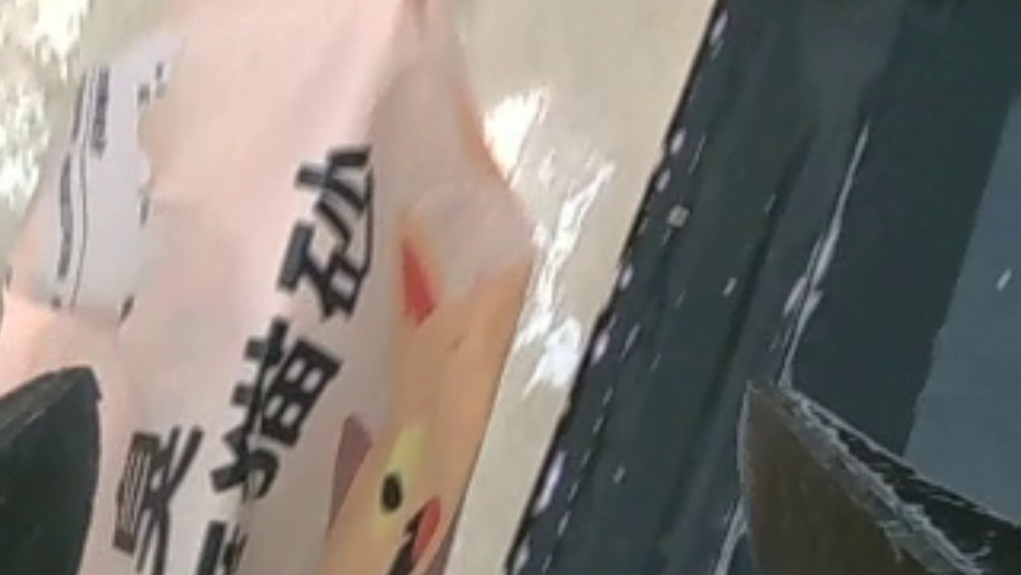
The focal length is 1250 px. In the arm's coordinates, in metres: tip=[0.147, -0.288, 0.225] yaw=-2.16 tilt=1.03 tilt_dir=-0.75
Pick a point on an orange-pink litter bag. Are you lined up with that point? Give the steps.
Orange-pink litter bag: pixel (279, 234)
Where the gripper would land if lowered straight down: (335, 407)
Error right in the picture: about -0.011 m
Error up in the picture: about 0.026 m
Picture right, in the arm's axes = (cos(yaw), sin(yaw)) = (cos(-2.16), sin(-2.16)) = (-0.556, -0.831)
Picture up, in the arm's axes = (-sin(yaw), cos(yaw)) = (0.831, -0.556)
Move = error right * picture right + error up * picture up = -0.011 * (-0.556, -0.831) + 0.026 * (0.831, -0.556) = (0.028, -0.005) m
Goal = tip + move = (0.147, -0.288) + (0.028, -0.005) = (0.175, -0.293) m
Length of the move = sqrt(0.028^2 + (-0.005)^2) = 0.028 m
Lined up (within 0.02 m)? 0.028 >= 0.02, so no
